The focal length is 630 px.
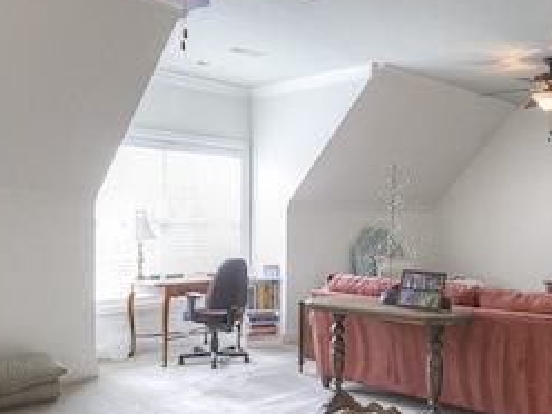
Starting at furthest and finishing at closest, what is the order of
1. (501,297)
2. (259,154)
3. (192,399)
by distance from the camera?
(259,154)
(192,399)
(501,297)

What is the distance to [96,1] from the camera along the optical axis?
179 inches

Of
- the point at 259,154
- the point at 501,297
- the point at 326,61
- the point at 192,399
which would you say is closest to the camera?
the point at 501,297

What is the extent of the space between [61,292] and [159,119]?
2242mm

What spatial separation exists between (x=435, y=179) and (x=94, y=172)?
464 cm

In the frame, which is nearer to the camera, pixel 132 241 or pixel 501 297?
pixel 501 297

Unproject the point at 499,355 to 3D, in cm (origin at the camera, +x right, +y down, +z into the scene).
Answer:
(148, 98, 396)

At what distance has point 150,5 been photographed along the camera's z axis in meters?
4.73

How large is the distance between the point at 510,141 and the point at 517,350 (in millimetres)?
4930

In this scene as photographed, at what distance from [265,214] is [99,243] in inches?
76.5

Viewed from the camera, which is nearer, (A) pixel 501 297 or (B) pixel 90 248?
(A) pixel 501 297

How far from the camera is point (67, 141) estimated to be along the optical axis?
5311 millimetres

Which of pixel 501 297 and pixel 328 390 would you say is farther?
pixel 328 390

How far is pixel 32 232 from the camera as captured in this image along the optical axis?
5.54 meters

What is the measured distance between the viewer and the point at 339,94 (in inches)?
264

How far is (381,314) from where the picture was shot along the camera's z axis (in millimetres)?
4034

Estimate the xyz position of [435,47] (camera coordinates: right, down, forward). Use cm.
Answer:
(147, -144, 564)

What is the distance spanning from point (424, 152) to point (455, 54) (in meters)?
2.17

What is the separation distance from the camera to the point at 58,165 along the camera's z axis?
5.45 m

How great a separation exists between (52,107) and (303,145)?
9.46 ft

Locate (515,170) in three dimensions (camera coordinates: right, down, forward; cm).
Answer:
(322, -49, 810)

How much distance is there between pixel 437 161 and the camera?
26.7 ft

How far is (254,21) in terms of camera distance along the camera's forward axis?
5.18m
